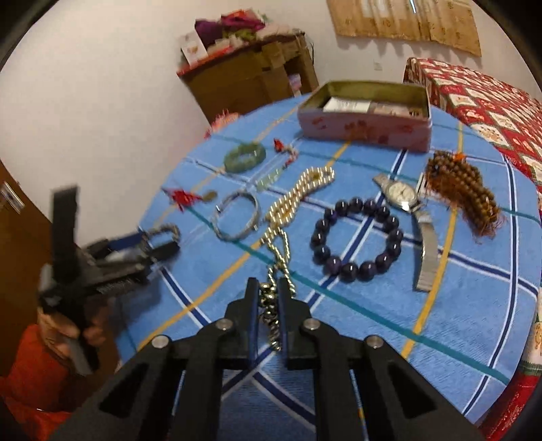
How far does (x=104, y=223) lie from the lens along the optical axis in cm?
88.2

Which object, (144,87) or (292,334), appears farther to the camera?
(144,87)

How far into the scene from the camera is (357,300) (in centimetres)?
13.3

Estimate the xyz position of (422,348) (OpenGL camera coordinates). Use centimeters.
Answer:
(10.1, -7.4, -8.8)

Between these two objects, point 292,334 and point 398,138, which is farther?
point 398,138

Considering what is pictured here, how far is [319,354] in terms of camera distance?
6.3cm

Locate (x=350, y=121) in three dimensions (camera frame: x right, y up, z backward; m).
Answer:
(0.114, 0.146, -0.231)

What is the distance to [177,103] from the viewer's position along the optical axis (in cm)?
111.6

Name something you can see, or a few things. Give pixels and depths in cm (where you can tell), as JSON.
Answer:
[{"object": "watch", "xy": [402, 196], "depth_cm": 16.8}, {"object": "purple bead bracelet", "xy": [356, 237]}, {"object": "open pink tin box", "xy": [366, 125], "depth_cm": 22.0}]

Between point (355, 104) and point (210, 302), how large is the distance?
394 millimetres

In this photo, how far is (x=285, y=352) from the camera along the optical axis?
70 mm

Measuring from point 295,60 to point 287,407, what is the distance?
6.668 ft

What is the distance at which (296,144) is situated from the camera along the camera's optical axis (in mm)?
294

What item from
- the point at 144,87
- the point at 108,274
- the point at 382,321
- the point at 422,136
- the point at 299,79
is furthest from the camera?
the point at 299,79

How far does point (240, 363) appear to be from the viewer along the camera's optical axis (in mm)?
67

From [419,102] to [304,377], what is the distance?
16.52 inches

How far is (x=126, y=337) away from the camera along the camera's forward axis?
168 millimetres

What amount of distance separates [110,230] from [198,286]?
1077 mm
